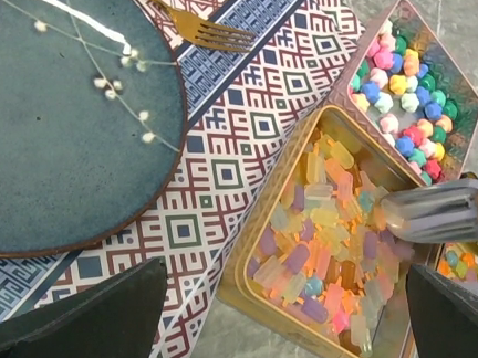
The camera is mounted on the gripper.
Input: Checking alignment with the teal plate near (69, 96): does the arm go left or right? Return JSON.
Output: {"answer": "left"}
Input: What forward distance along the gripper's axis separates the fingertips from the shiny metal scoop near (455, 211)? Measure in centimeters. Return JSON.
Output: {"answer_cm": 17.4}
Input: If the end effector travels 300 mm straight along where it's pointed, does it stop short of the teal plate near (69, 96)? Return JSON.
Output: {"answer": false}
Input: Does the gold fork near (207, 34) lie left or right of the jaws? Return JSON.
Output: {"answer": "left"}
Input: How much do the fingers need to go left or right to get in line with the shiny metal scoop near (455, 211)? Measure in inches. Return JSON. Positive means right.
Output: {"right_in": 5.5}
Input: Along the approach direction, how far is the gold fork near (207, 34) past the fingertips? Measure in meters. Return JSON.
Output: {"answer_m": 0.275}
